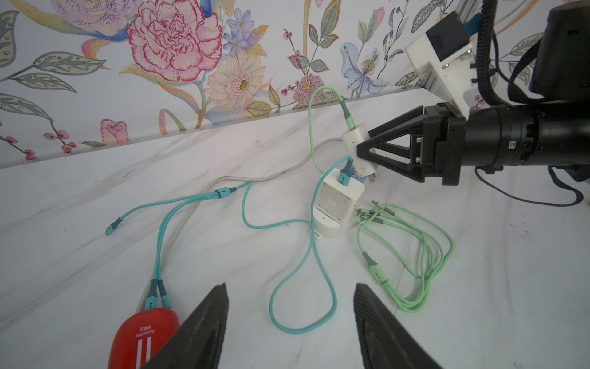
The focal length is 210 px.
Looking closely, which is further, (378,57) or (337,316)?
(378,57)

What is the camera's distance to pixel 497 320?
0.25 m

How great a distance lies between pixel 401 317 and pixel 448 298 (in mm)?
73

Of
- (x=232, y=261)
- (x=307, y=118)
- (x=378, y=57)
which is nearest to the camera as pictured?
(x=232, y=261)

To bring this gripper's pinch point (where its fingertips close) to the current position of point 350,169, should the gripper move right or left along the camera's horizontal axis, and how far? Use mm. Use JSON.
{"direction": "right", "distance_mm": 72}

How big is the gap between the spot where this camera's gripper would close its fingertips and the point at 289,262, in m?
0.19

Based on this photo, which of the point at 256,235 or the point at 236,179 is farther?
the point at 236,179

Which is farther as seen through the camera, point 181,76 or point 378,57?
point 378,57

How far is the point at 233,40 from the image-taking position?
1.347 feet

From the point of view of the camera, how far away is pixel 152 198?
332 millimetres

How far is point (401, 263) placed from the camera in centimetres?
29.1

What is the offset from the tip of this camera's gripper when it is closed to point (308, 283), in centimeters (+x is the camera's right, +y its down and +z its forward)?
(2.1, 7.4, 17.0)

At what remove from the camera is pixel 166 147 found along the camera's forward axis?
1.347 ft

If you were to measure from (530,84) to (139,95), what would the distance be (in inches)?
21.75

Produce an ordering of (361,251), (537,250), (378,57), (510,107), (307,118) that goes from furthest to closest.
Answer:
1. (378,57)
2. (307,118)
3. (537,250)
4. (361,251)
5. (510,107)

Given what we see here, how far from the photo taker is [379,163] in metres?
0.25

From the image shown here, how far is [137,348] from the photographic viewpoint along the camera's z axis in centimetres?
18.3

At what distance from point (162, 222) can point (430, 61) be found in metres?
0.38

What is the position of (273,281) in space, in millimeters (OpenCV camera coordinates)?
(-23, 121, 264)

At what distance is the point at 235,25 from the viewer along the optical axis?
1.301 feet

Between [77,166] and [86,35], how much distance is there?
202 millimetres

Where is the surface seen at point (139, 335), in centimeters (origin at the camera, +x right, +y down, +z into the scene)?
(-14.0, 13.3, 18.9)

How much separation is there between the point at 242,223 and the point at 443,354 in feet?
0.93

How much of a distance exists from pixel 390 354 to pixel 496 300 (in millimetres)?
323

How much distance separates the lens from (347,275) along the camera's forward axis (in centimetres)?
27.5

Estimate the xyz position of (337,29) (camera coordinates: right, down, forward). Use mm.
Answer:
(106, -330, 486)

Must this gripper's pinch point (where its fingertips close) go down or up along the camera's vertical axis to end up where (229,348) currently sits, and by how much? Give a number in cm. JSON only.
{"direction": "down", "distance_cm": 11.7}
